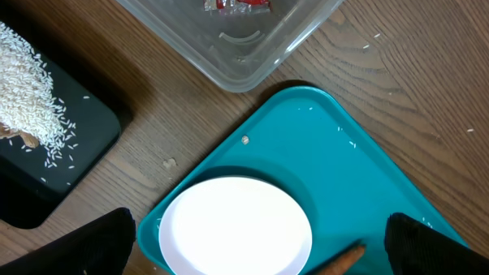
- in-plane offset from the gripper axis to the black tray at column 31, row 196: left: 0.272 metres, down: 0.136 metres
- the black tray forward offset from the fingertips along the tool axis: 0.172 metres
